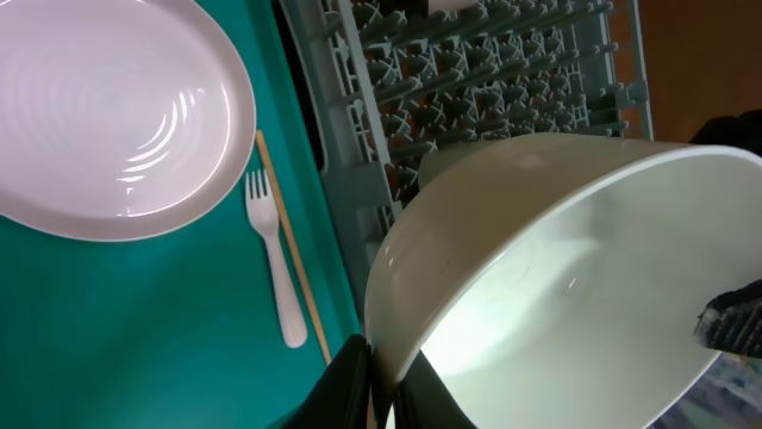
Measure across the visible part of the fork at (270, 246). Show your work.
Actual size ≈ 15.9 cm
Edges: (252, 171), (295, 347)
Size in the image = √((295 − 252)² + (347 − 171)²) = 181 px
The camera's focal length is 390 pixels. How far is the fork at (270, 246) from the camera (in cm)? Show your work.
Depth = focal length × actual size / size in the image = 390 × 15.9 / 181 = 34.3 cm
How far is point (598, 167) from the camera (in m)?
0.070
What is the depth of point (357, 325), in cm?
37.4
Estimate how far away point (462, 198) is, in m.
0.088
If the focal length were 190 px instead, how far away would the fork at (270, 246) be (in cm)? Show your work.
Depth = focal length × actual size / size in the image = 190 × 15.9 / 181 = 16.7 cm
